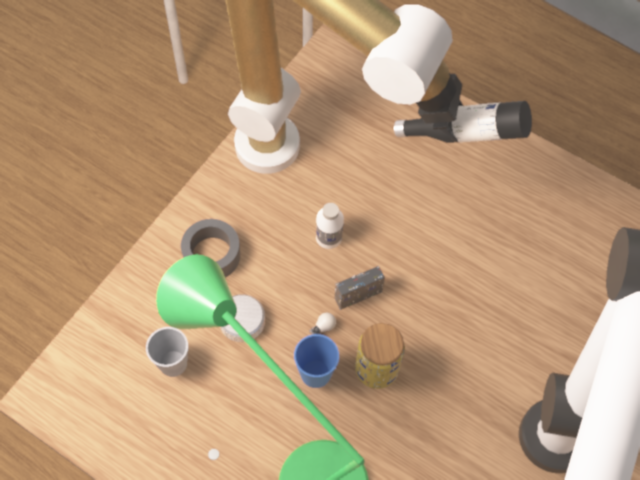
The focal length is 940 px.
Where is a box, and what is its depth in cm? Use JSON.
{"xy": [359, 287], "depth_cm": 171.4}
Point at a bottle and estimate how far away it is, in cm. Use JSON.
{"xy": [476, 123], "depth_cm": 152.1}
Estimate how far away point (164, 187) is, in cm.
267.9
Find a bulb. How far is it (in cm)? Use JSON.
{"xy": [324, 324], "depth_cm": 172.4}
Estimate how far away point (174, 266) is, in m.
1.325
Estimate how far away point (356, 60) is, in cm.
203.8
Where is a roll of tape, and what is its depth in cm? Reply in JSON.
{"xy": [217, 232], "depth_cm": 180.9}
